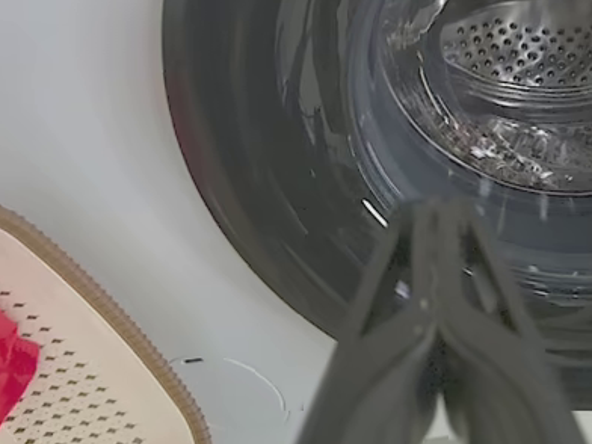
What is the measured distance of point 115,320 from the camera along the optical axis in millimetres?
504

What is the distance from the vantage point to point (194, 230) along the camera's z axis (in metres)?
0.552

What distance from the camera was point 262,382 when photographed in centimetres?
67.8

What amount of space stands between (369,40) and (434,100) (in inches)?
2.63

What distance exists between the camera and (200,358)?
25.89 inches

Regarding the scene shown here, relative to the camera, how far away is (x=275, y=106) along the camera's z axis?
0.437 m

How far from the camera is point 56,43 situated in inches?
18.64

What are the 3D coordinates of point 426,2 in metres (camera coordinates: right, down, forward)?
(0.075, -0.130, 0.417)

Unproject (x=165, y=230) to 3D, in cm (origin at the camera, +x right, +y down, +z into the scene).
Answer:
(-9.2, 0.4, 56.0)

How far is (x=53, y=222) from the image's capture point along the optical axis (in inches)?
23.03

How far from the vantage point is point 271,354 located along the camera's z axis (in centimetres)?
63.9

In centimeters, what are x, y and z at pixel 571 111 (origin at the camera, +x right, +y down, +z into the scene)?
(17.9, -7.1, 45.5)

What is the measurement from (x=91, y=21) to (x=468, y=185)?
26.2 cm

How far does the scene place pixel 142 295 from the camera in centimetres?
62.0

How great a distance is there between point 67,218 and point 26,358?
11.1cm

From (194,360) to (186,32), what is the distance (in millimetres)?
327
